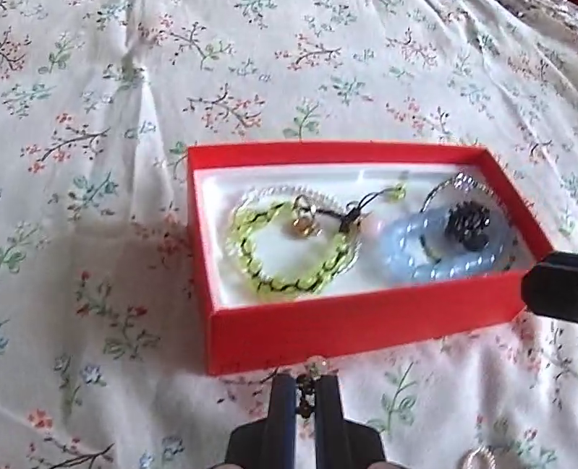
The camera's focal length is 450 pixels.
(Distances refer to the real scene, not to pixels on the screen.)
Straight-line distance, point column 440, row 95 to point column 50, row 426: 36.9 cm.
From the viewpoint of this photo, point column 50, row 426 is 15.9 cm away.
Point column 1, row 40 lies at roughly 30.1 cm from the camera.
